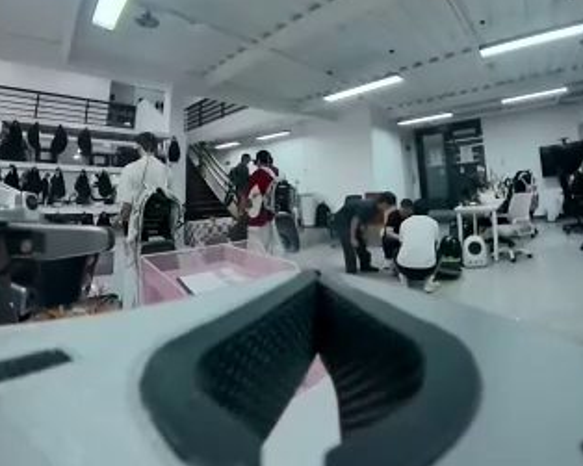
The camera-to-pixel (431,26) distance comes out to 2.18 m.
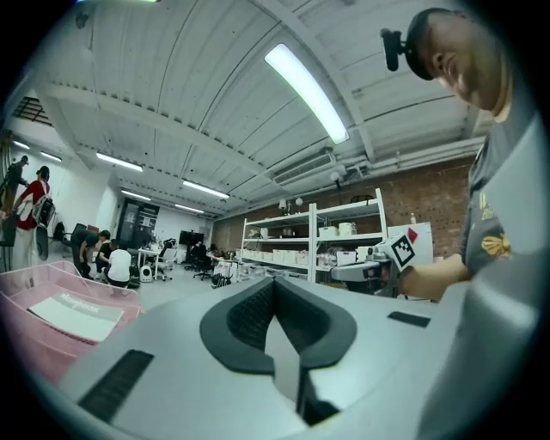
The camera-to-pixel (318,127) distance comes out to 1.57 m.
